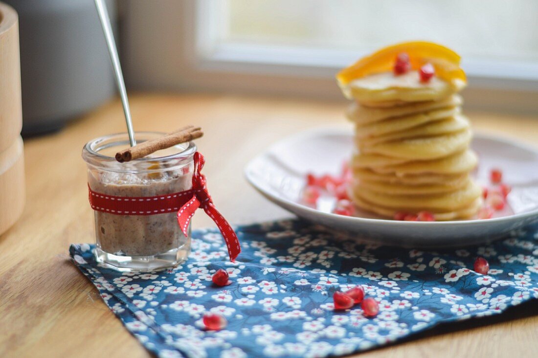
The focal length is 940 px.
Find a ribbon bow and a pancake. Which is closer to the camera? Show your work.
Ribbon bow: at (208, 208), depth ≈ 54.6 cm
Pancake: at (437, 214), depth ≈ 61.1 cm
Compare the depths: 54.6 < 61.1
Answer: ribbon bow
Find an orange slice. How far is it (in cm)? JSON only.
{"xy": [415, 60], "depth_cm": 62.1}
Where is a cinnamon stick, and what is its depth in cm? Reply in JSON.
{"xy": [159, 144], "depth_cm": 52.5}
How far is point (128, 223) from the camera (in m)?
0.522
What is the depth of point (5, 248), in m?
0.573
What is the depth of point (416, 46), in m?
0.617
